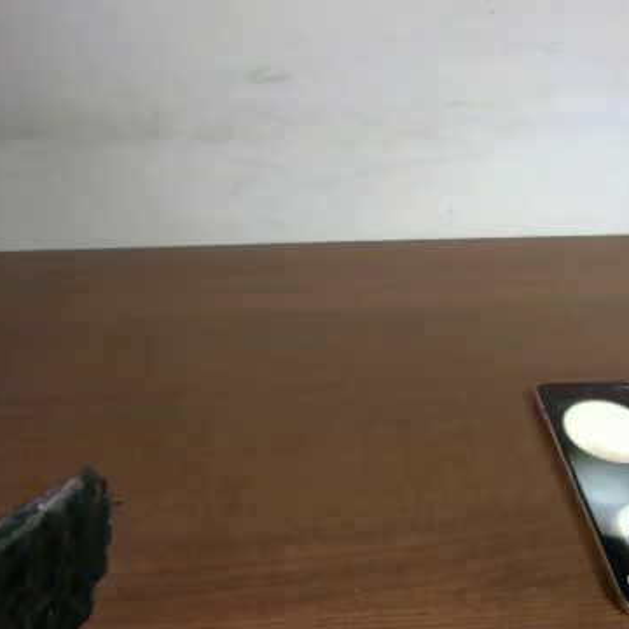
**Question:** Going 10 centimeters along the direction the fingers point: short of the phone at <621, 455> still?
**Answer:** Yes.

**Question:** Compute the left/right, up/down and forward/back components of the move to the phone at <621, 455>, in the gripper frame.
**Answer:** 141 millimeters to the right / 148 millimeters down / 194 millimeters forward.

